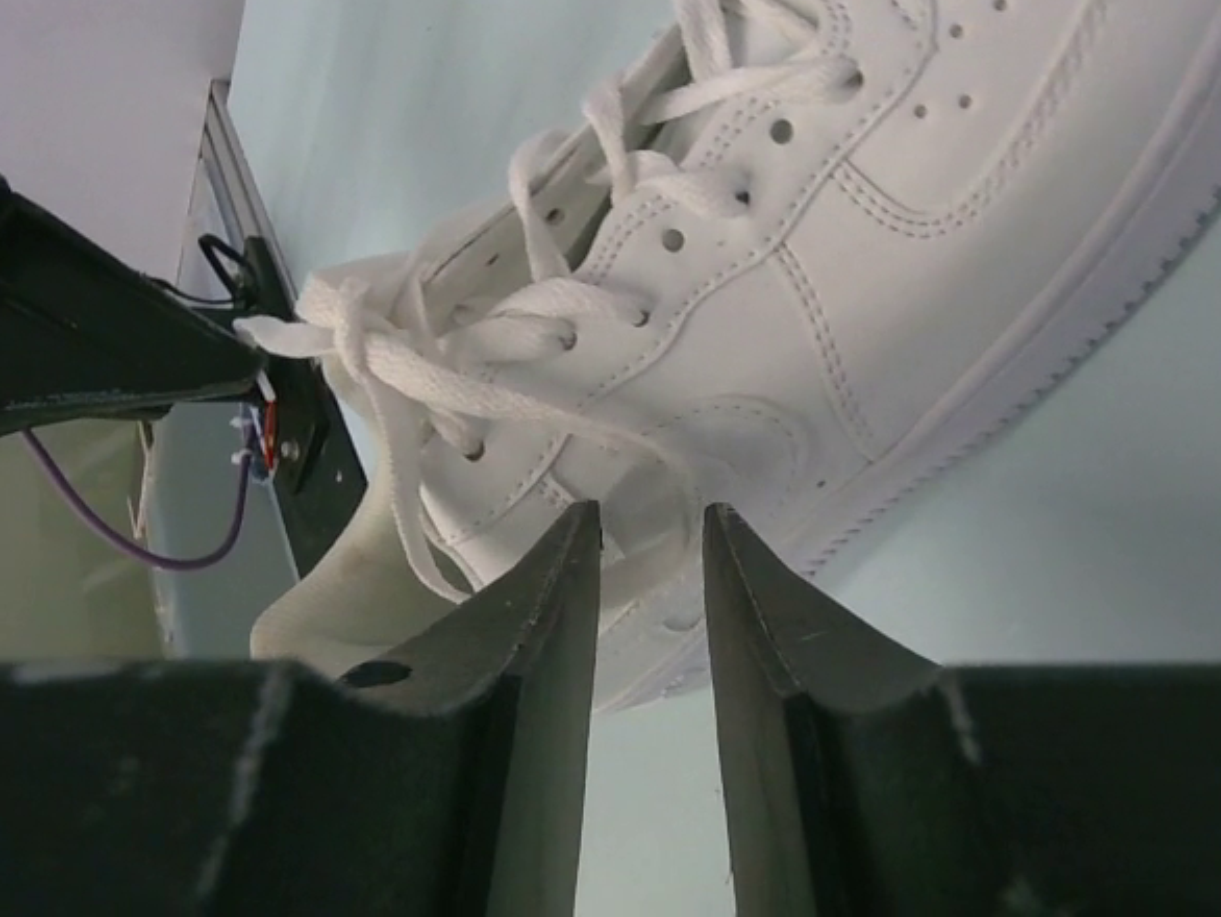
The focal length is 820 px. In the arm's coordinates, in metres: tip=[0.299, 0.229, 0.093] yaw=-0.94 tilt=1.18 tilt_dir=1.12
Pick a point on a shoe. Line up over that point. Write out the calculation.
Shoe: pixel (913, 151)
Going straight down, the gripper lands at: (674, 513)
Gap right in the image ≈ 0.044 m
Gap up in the image ≈ 0.059 m
Image right, in the arm's axes = (cos(yaw), sin(yaw)) = (cos(-0.94), sin(-0.94)) = (0.590, -0.808)
Image up, in the arm's axes = (-sin(yaw), cos(yaw)) = (0.808, 0.590)
Move = gap right * image right + gap up * image up = 0.044 * (0.590, -0.808) + 0.059 * (0.808, 0.590) = (0.074, -0.001) m
New position = tip + move = (0.299, 0.229) + (0.074, -0.001) = (0.373, 0.228) m
Distance to move = sqrt(0.074^2 + (-0.001)^2) = 0.074 m
Lined up already (within 0.02 m)? 0.074 >= 0.02, so no
